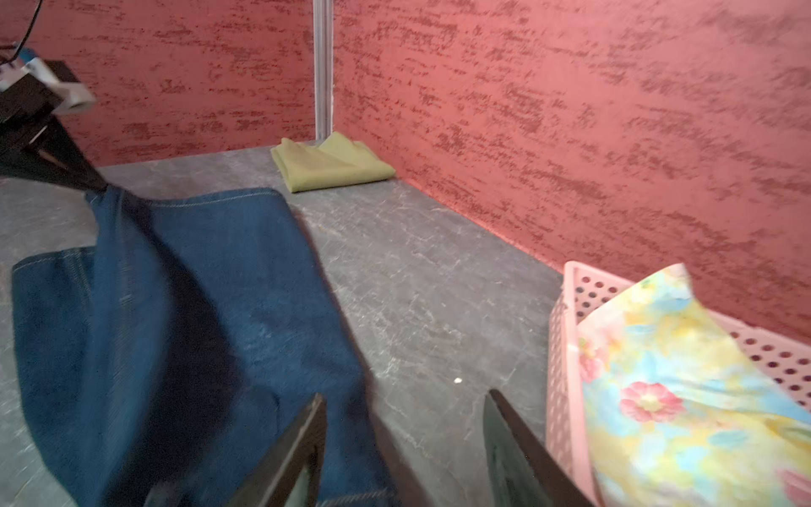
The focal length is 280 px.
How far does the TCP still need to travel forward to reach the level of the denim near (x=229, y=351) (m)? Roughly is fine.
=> That'd be 0.14 m.
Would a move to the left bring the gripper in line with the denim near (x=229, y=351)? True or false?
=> true
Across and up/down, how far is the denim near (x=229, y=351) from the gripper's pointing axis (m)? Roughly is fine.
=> Shift 0.16 m to the left and 0.11 m down.
